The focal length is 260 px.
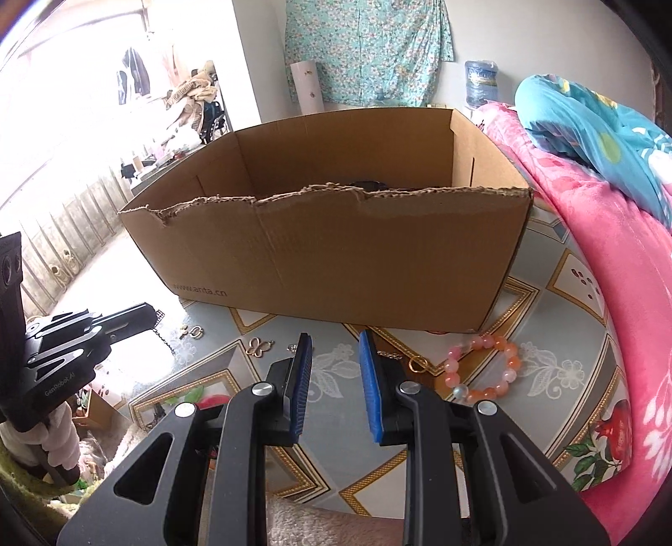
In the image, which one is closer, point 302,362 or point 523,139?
point 302,362

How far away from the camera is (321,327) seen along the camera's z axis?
0.20m

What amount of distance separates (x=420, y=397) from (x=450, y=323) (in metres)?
0.11

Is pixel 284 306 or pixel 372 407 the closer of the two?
pixel 372 407

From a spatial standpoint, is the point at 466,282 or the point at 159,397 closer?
the point at 466,282

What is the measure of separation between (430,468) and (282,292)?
15.5 centimetres

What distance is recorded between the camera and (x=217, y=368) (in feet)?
0.60

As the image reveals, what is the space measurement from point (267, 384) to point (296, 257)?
0.284 ft

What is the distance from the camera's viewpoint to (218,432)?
6.4 centimetres

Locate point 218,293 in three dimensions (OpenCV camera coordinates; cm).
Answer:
(-10.2, 1.4, 21.4)

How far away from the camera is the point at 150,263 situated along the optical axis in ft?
0.71

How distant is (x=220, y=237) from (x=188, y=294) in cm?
11.6

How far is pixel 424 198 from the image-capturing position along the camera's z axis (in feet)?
0.34

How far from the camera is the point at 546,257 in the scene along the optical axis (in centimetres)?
18.1

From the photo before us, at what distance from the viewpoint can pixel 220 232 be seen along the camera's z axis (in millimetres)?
151

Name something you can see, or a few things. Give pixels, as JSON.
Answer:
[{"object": "fine dark chain", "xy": [165, 338]}]

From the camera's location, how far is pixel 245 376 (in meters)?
0.18

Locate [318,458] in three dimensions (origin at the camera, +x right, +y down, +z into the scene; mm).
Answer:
(-9, 109, 129)
